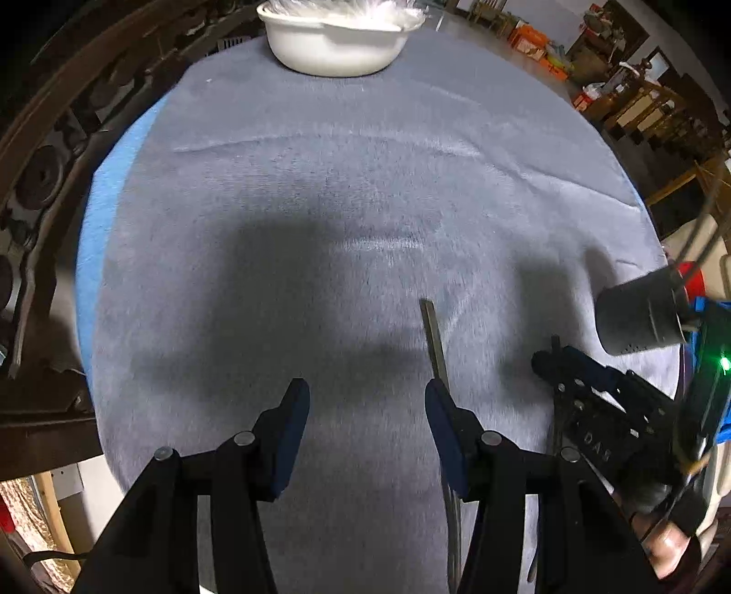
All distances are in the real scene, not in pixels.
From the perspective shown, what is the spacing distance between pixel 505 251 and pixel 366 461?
0.187m

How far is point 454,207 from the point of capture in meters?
0.203

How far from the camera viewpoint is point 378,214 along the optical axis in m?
0.188

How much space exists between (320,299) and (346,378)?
4.9 cm

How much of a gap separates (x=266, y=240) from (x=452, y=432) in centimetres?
15.2

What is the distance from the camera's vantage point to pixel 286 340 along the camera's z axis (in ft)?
0.516

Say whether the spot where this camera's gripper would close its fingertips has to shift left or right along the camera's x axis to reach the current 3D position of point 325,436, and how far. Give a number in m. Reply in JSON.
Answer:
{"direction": "left", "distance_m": 0.022}

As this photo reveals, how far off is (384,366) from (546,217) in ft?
0.730

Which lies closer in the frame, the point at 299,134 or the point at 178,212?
the point at 178,212

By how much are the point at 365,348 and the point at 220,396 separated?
0.298ft

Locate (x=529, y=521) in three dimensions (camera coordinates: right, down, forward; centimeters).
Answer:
(13.8, 17.2, 15.4)

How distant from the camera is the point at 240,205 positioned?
0.170 metres

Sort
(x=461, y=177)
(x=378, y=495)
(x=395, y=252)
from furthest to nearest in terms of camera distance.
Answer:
(x=461, y=177) → (x=395, y=252) → (x=378, y=495)

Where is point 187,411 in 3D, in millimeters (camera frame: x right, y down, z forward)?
(-104, 58, 134)

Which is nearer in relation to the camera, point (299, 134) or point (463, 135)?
point (299, 134)

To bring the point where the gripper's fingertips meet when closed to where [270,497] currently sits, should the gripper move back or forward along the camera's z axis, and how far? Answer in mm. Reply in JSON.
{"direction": "back", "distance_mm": 70}

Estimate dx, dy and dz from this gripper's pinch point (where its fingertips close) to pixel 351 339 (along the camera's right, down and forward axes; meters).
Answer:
(-0.007, -0.019, 0.034)

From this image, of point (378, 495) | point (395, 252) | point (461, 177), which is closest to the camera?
point (378, 495)

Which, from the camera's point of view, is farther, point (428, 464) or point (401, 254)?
point (401, 254)

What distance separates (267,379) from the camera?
0.492 ft

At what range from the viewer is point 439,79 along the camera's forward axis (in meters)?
0.258

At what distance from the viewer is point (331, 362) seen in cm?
15.9

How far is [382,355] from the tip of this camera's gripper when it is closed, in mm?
38

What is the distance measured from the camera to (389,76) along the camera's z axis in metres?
0.241

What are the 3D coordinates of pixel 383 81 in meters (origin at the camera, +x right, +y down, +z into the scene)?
(0.021, -0.260, 0.235)

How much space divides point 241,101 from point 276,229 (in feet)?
0.538

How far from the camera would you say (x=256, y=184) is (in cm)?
17.6
